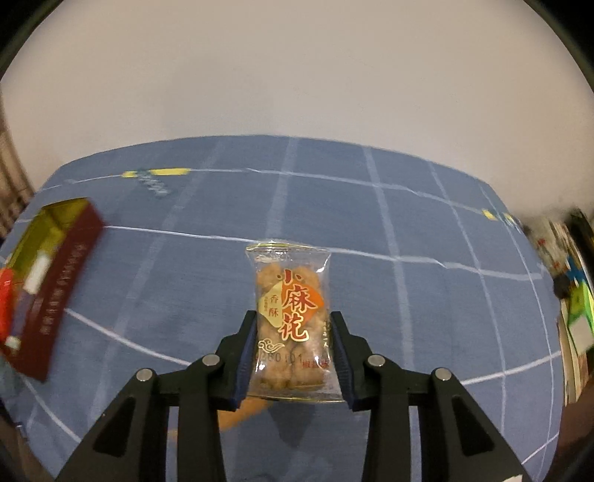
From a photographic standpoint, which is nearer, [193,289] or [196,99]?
[193,289]

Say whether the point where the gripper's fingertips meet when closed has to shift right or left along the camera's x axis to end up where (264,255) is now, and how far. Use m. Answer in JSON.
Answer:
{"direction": "left", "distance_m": 0.019}

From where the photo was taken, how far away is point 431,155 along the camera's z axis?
347 mm

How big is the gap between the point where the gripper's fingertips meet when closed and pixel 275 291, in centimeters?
2.3

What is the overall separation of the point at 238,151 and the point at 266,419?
356mm

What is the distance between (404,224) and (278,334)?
0.208 metres

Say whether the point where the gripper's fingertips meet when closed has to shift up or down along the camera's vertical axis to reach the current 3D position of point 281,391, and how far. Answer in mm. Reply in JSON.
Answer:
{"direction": "down", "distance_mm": 25}

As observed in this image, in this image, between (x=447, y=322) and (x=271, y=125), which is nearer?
(x=447, y=322)

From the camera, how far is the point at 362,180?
0.958ft

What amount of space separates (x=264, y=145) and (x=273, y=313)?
0.319 meters

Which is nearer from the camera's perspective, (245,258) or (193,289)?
(193,289)

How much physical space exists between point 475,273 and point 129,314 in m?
0.362

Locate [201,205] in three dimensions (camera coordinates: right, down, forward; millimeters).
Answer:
(-109, -59, 251)

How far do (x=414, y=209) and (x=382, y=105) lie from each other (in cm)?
19.7

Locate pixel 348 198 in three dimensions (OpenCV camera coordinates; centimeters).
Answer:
(6.7, -7.0, 26.5)

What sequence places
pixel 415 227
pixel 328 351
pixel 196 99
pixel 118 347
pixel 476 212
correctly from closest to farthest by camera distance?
1. pixel 328 351
2. pixel 118 347
3. pixel 415 227
4. pixel 476 212
5. pixel 196 99

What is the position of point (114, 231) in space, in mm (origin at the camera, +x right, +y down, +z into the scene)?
(-231, -32, 226)

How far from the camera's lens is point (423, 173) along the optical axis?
0.321 meters

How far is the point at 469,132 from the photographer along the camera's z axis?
0.947 ft

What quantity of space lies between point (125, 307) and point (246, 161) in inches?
9.99

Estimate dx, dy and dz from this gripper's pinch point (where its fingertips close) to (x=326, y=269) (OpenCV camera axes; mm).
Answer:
(18, -28, 7)

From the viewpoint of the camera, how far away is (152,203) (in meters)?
0.257

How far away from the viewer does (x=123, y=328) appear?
15.4cm

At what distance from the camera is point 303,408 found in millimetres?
131

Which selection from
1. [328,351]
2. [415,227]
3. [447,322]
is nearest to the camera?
[328,351]

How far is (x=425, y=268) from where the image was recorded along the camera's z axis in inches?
8.04

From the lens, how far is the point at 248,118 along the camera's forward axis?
351mm
